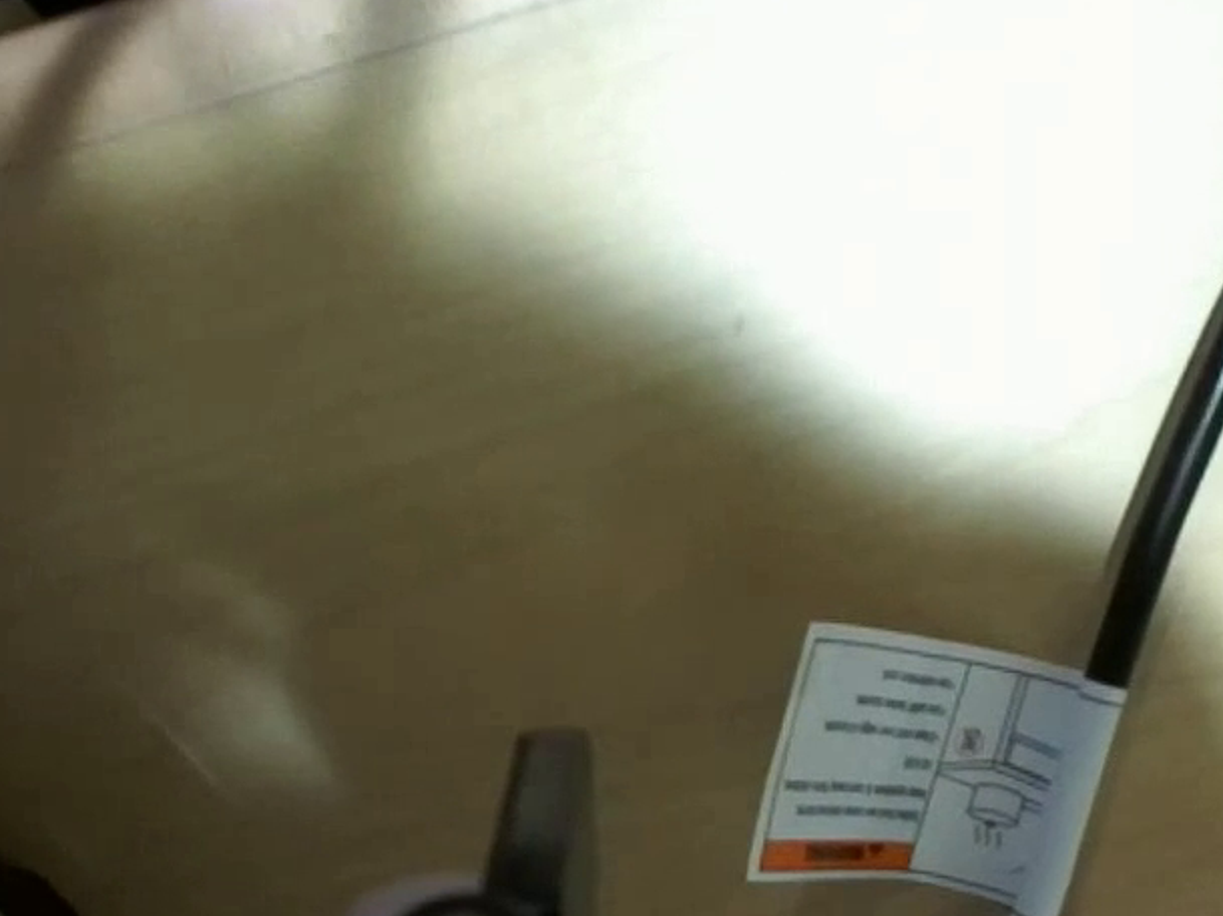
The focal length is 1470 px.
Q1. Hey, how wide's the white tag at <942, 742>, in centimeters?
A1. 5.7 centimeters

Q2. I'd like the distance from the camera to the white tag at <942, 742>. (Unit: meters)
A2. 0.267 meters

